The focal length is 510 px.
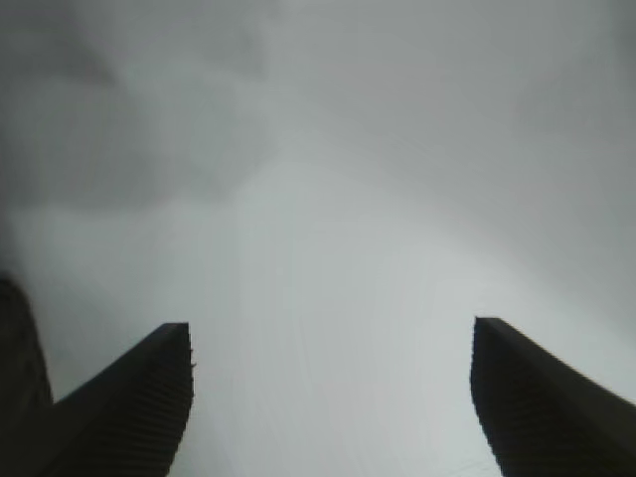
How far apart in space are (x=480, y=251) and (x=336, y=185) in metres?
0.095

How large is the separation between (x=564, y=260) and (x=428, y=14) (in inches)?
6.49

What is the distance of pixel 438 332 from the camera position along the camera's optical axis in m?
0.313

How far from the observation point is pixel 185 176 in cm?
29.5

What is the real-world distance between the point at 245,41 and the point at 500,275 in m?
0.200

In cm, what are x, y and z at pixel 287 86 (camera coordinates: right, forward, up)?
(-1.9, 28.6, 7.9)

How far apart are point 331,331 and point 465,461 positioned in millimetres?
118

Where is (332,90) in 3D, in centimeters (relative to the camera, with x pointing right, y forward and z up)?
(0.6, 28.6, 7.7)

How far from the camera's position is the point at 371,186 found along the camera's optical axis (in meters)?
0.298

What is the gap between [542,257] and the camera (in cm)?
30.7

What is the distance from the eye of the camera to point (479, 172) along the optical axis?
0.297 m

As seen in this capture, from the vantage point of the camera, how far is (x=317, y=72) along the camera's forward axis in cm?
28.4

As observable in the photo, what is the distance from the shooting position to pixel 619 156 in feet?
0.988

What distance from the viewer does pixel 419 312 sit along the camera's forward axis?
311 millimetres

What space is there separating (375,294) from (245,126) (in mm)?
125

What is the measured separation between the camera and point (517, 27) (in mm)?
287

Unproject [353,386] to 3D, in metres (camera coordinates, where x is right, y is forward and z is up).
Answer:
(0.020, 0.316, -0.098)

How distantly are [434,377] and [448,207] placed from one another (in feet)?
0.348
